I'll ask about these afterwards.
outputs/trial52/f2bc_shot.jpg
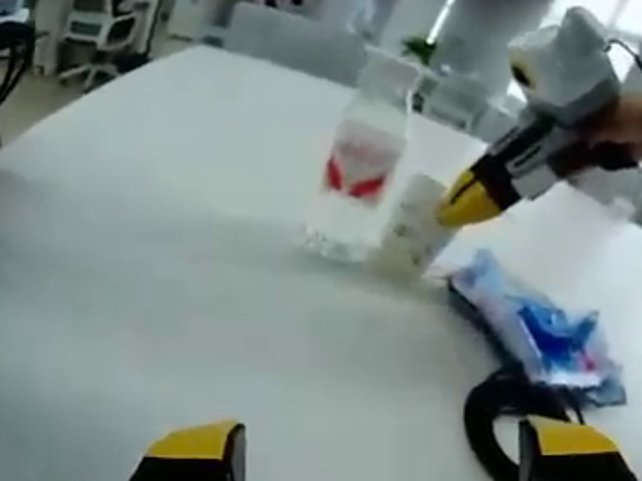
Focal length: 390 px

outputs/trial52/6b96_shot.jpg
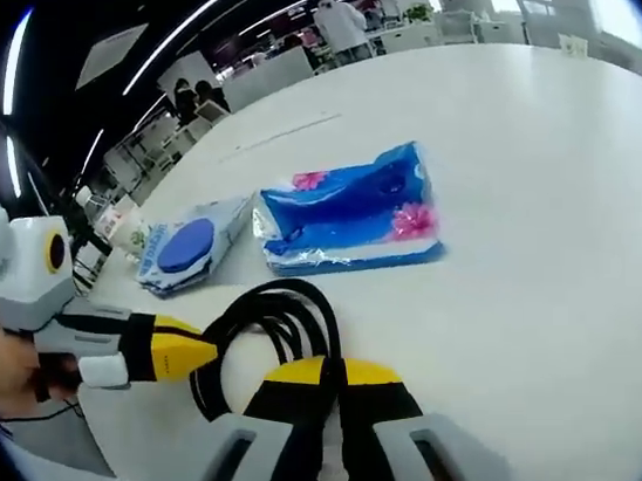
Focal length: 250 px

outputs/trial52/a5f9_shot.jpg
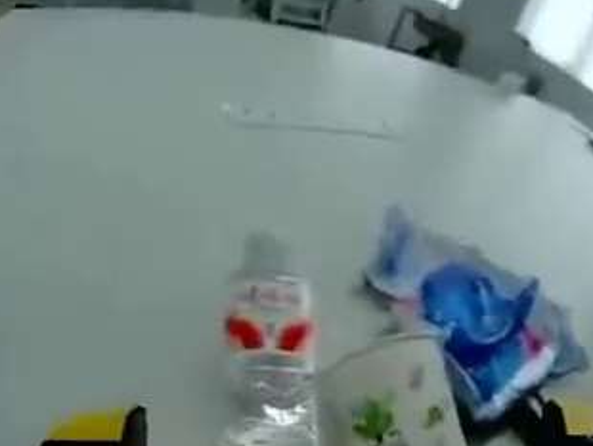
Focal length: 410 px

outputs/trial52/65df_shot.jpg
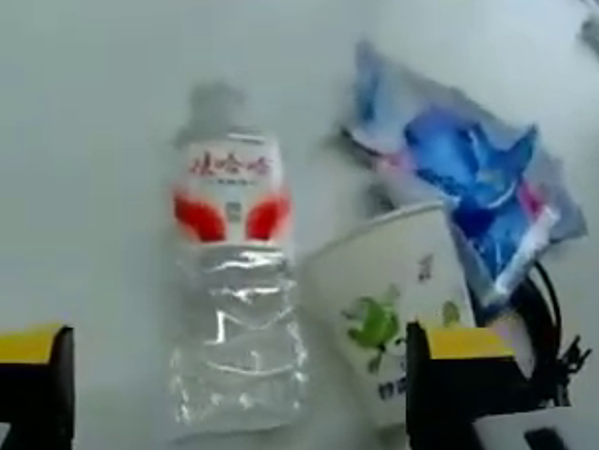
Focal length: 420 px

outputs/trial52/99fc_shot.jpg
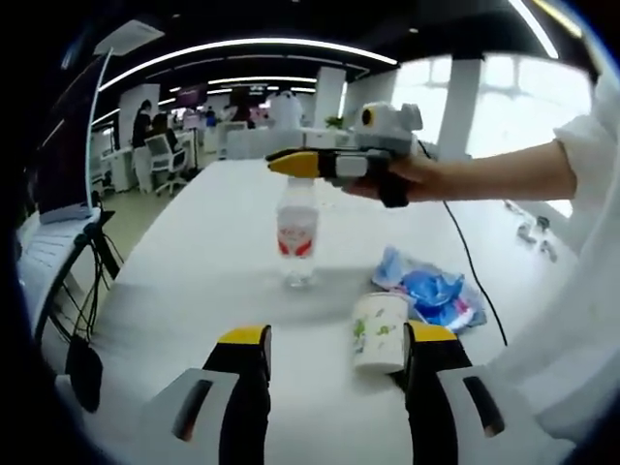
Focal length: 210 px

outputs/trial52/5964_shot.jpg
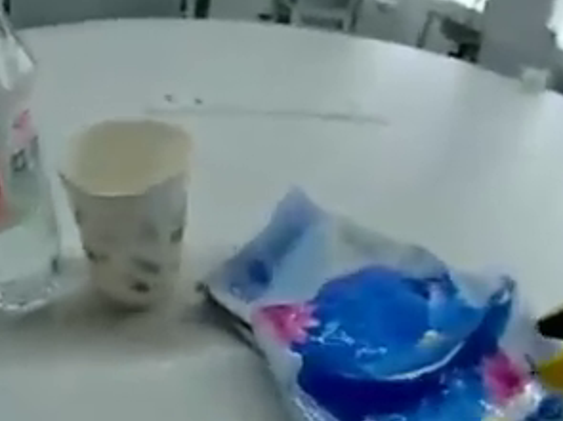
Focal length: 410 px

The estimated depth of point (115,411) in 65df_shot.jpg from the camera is 15.0 cm.
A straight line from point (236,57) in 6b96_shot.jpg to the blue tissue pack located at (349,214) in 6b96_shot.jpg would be 375.7 cm long.
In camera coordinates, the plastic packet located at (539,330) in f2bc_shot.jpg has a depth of 27.6 cm.
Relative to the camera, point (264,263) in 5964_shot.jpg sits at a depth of 22.6 cm.
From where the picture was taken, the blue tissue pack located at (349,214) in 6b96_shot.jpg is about 17.8 cm away.
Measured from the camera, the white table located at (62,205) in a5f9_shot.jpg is 29.8 cm away.
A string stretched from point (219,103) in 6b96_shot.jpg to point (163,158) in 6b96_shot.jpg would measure 238.9 cm.
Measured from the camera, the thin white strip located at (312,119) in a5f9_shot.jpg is 55.3 cm away.
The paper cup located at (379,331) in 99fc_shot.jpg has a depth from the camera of 18.9 cm.
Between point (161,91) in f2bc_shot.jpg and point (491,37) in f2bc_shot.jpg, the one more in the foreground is point (161,91) in f2bc_shot.jpg.
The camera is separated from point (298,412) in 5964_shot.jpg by 12.8 cm.
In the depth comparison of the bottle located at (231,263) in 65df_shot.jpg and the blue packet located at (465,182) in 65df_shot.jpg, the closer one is the bottle.
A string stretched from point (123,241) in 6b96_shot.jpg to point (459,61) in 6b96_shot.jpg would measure 75.5 cm.
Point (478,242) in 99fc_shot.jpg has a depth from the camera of 51.8 cm.
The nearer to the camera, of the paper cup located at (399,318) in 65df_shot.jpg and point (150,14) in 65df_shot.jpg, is the paper cup located at (399,318) in 65df_shot.jpg.
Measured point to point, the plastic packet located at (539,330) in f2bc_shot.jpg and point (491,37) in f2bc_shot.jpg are 560.1 cm apart.
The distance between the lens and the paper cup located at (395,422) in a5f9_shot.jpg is 17.5 cm.
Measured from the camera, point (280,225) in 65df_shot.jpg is 15.9 cm away.
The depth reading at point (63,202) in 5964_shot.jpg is 27.1 cm.
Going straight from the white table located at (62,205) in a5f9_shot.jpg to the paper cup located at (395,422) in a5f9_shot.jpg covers 29.3 cm.
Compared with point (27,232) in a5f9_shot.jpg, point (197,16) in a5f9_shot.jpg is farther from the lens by 61.8 cm.
